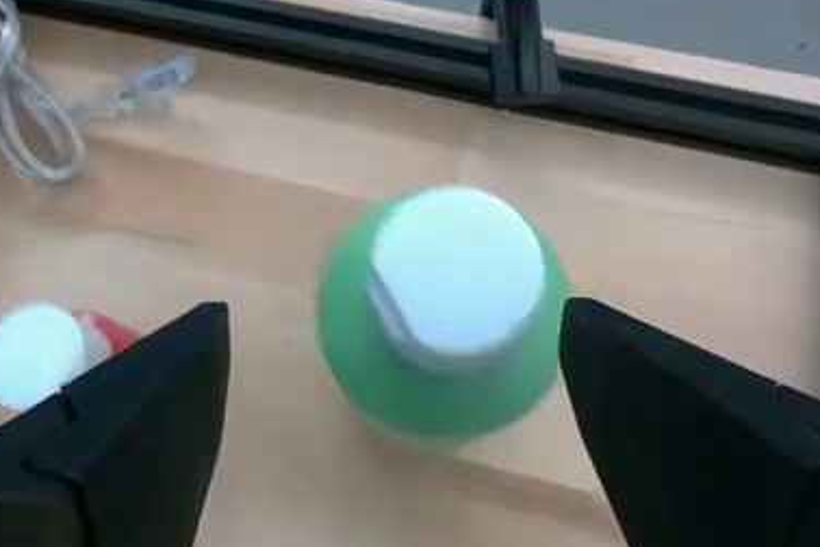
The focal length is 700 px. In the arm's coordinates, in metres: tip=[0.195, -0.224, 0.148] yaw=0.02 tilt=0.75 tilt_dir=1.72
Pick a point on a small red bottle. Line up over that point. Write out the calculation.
Small red bottle: at (50, 352)
Where the gripper would land: (412, 335)
Gap right in the image ≈ -0.090 m
Gap up in the image ≈ 0.010 m, after correcting for the viewing angle (in raw pixels, the point is below the landing spot)
Image right, in the arm's axes = (cos(yaw), sin(yaw)) = (cos(0.02), sin(0.02)) = (1.000, 0.020)
Image up, in the arm's axes = (-sin(yaw), cos(yaw)) = (-0.020, 1.000)
Move = gap right × image right + gap up × image up = -0.090 × (1.000, 0.020) + 0.010 × (-0.020, 1.000) = (-0.090, 0.008) m
Goal = tip + move = (0.195, -0.224) + (-0.090, 0.008) = (0.105, -0.216) m
Distance to move = √((-0.090)² + 0.008²) = 0.090 m
Lined up to begin with (within 0.02 m)? 0.090 ≥ 0.02, so no
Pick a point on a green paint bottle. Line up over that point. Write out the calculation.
Green paint bottle: at (441, 335)
Where the gripper would land: (412, 335)
Gap right in the image ≈ 0.005 m
Gap up in the image ≈ 0.000 m
Image right, in the arm's axes = (cos(yaw), sin(yaw)) = (cos(0.02), sin(0.02)) = (1.000, 0.020)
Image up, in the arm's axes = (-sin(yaw), cos(yaw)) = (-0.020, 1.000)
Move = gap right × image right + gap up × image up = 0.005 × (1.000, 0.020) + 0.000 × (-0.020, 1.000) = (0.005, 0.000) m
Goal = tip + move = (0.195, -0.224) + (0.005, 0.000) = (0.200, -0.224) m
Distance to move = √(0.005² + 0.000²) = 0.005 m
Lined up to begin with (within 0.02 m)? 0.005 < 0.02, so yes
